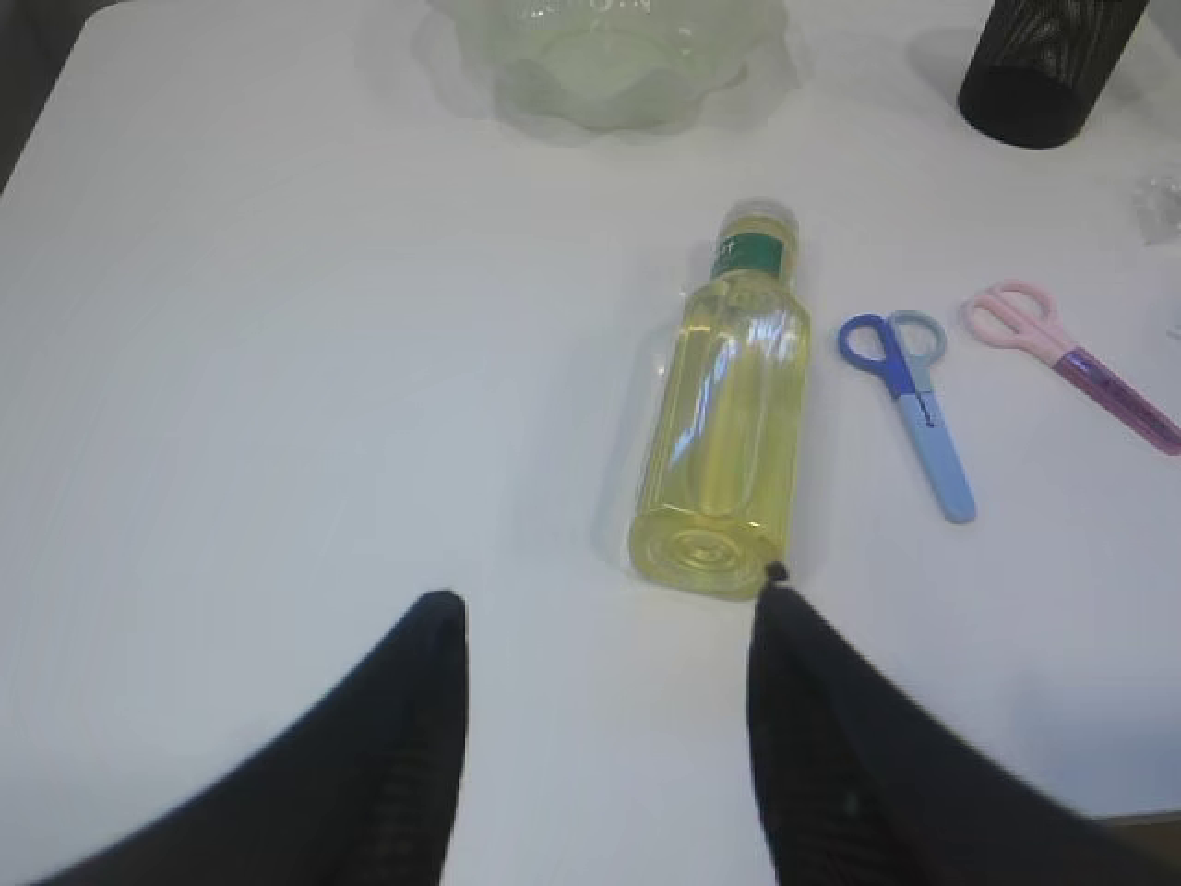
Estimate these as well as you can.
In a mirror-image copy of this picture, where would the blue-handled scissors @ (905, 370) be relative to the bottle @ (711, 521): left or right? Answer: Left
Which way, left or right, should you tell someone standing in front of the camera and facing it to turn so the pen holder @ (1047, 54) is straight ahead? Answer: Left
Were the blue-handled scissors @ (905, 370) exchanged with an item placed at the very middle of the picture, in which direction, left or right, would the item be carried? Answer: Right
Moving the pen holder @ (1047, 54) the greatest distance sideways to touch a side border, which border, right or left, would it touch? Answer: Left
